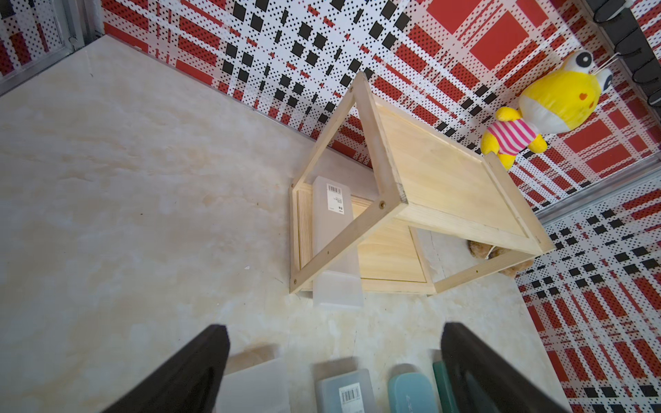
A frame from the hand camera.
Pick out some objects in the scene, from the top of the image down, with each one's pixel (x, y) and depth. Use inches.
- yellow frog plush toy: [560, 101]; 15.8 in
- wooden shelf rack: [425, 179]; 10.2 in
- translucent plastic box: [339, 286]; 12.9 in
- translucent plastic box: [262, 388]; 10.3 in
- translucent plastic box: [352, 392]; 11.4 in
- light blue plastic box: [412, 392]; 13.2 in

